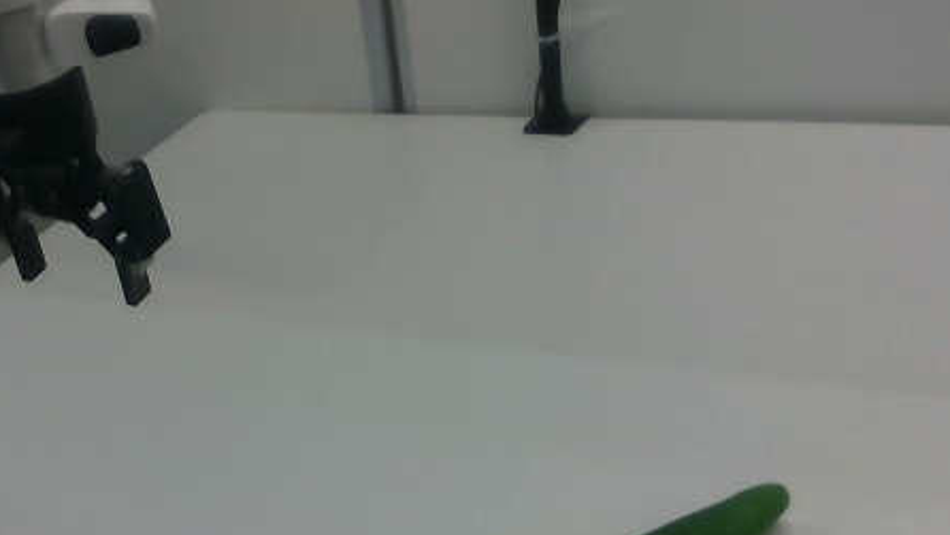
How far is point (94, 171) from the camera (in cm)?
81.7
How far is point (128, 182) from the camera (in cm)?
80.2
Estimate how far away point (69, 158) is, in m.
0.80
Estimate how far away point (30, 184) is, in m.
0.84
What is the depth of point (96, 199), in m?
0.84
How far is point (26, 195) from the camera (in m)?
0.84
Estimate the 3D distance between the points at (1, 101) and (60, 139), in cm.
4.2
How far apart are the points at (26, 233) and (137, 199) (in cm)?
12.1
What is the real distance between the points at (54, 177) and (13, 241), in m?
0.08
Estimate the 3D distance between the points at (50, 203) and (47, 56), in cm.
10.8
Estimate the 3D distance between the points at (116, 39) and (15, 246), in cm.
18.6
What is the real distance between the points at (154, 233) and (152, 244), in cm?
0.9
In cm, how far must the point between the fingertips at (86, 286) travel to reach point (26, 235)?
5.5
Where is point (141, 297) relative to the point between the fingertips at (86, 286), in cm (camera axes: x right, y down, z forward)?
4.2, 1.0, -3.4
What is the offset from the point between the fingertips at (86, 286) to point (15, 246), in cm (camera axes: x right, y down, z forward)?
-4.7, -2.7, -0.7
